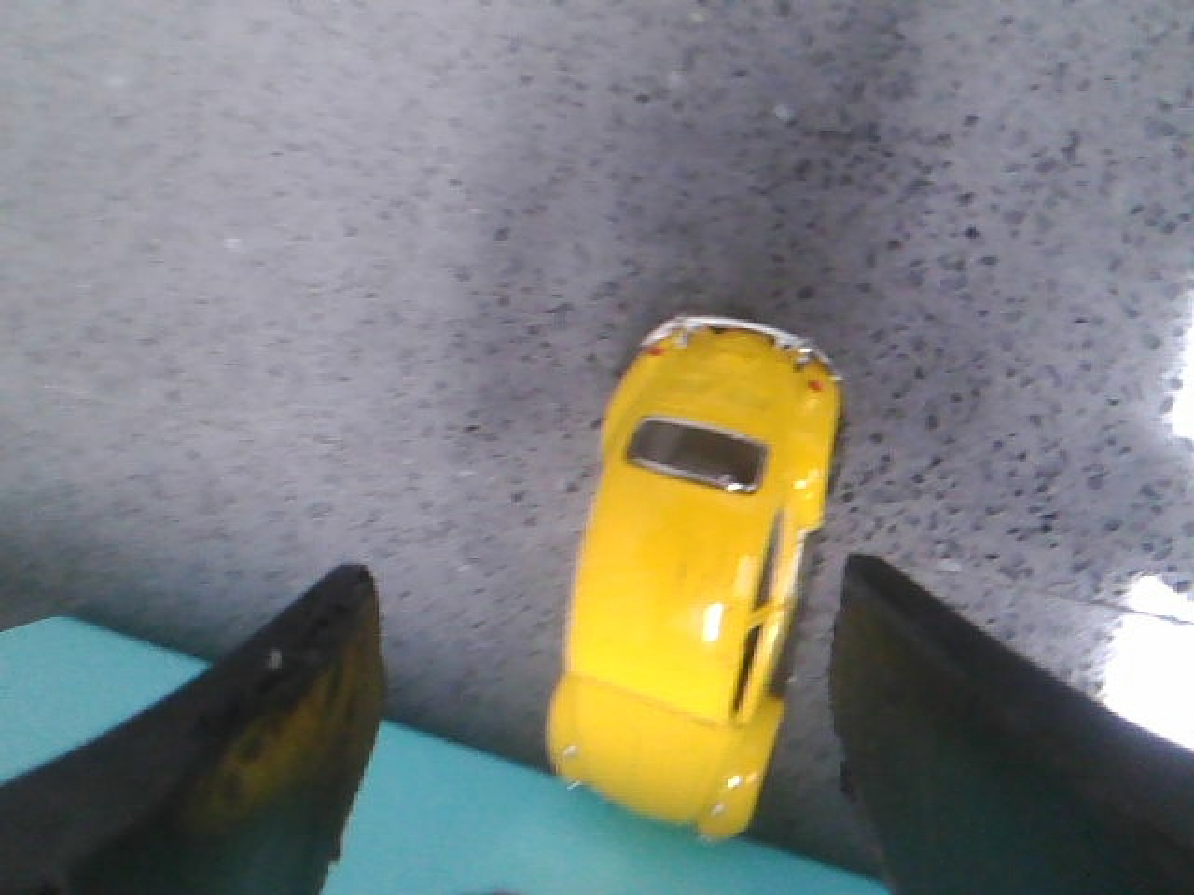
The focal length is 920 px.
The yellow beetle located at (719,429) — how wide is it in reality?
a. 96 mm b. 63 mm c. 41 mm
c.

